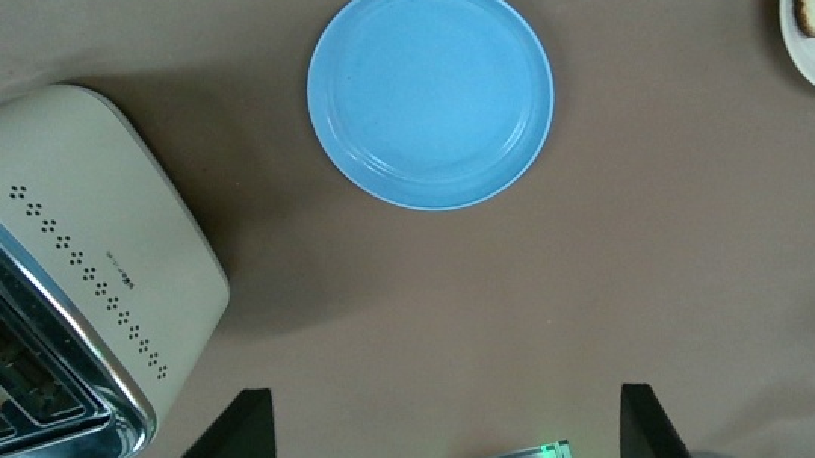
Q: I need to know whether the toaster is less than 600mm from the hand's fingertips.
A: Yes.
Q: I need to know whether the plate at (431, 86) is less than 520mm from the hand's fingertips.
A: Yes.
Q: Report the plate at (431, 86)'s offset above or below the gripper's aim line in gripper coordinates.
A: 108mm up.
